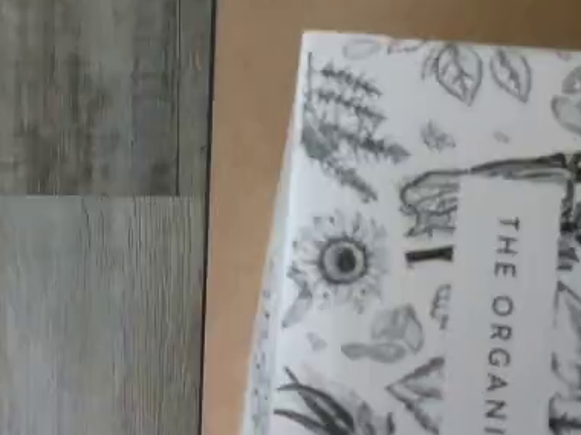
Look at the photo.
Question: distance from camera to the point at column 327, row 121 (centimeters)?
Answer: 14.0 cm

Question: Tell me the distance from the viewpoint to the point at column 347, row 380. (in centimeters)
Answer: 13.3 cm

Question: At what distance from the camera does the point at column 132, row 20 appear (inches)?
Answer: 15.8 in

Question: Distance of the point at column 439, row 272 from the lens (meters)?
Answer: 0.134 m

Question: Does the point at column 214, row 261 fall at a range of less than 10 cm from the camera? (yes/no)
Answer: No

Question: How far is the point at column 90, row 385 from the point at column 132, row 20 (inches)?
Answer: 6.3 in

